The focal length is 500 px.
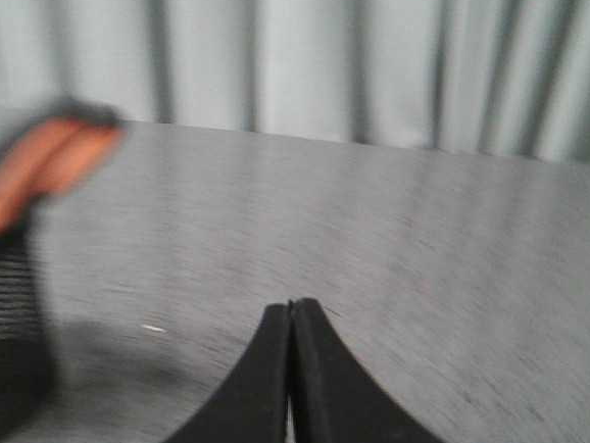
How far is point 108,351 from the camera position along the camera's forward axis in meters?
0.292

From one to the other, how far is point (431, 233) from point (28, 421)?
0.313m

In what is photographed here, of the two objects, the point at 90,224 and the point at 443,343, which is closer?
the point at 443,343

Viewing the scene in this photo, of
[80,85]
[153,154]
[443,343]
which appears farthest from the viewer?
[80,85]

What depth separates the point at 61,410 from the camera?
253mm

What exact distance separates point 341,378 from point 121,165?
520 mm

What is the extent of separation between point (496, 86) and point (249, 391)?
24.47 inches

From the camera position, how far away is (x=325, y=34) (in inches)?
24.17

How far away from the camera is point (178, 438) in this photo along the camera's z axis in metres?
0.066

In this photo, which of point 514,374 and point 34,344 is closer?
point 34,344

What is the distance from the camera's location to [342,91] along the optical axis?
2.142 feet

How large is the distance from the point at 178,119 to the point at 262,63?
0.509 ft

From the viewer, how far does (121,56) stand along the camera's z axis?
693 mm

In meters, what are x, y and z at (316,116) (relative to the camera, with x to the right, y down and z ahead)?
(0.029, -0.140, 0.662)

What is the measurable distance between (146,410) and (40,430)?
48mm

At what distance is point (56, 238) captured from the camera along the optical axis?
0.407 metres

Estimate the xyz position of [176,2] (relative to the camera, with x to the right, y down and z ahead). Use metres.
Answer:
(-0.153, -0.282, 0.637)

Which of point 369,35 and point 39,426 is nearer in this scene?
point 39,426

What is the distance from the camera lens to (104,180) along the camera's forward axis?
1.697 ft

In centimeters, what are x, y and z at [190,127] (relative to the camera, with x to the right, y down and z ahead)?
(-14.5, -13.1, 68.8)

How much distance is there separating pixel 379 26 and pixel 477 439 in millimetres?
525

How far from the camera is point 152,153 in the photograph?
0.587 metres

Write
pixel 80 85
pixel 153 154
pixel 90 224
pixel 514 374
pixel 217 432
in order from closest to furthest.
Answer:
pixel 217 432
pixel 514 374
pixel 90 224
pixel 153 154
pixel 80 85
